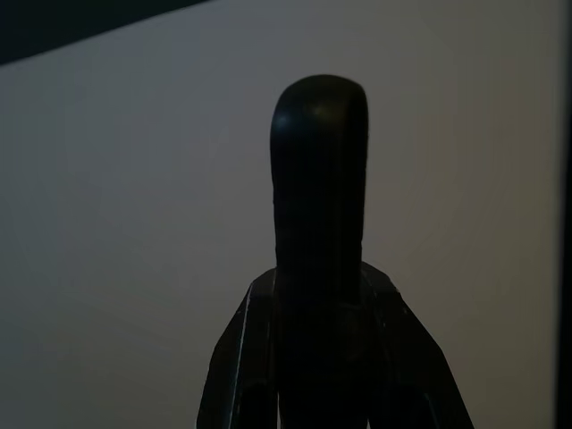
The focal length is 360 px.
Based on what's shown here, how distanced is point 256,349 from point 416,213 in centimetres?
45.4

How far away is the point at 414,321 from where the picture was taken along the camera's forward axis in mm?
72

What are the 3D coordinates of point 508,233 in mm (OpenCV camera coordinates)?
(291, 34, 474)

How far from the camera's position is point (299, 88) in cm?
6.9

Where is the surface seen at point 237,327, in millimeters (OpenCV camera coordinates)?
(-10, 24, 73)

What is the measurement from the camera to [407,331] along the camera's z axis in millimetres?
70

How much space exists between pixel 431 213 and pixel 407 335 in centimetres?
44.6

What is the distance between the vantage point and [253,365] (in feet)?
0.214

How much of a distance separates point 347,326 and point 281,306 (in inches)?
0.55

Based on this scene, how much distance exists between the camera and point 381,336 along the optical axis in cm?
7.0

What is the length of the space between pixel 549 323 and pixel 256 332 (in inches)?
22.64

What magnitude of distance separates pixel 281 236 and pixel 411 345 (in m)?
0.032

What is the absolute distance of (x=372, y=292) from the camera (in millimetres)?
80

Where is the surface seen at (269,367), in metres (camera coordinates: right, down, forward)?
(-0.003, 0.029, 0.066)

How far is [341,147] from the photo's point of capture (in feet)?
0.208

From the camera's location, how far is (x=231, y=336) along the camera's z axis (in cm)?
7.1

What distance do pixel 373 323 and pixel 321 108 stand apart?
45mm

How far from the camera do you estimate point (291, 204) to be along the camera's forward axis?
0.068 m
